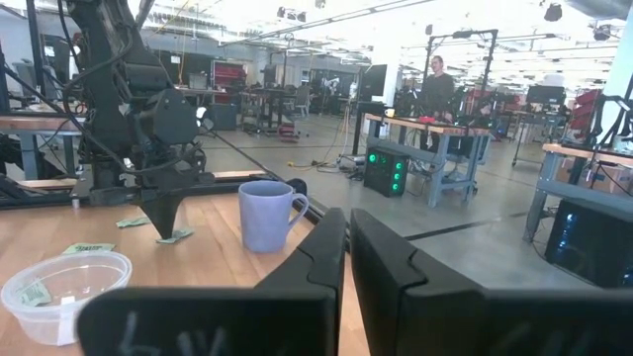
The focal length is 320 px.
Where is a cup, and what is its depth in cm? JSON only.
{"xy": [258, 221], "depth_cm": 50.2}
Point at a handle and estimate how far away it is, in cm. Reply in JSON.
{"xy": [298, 197], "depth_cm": 55.1}
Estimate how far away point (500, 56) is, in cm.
485.2
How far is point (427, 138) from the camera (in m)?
3.538
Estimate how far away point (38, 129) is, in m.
1.558
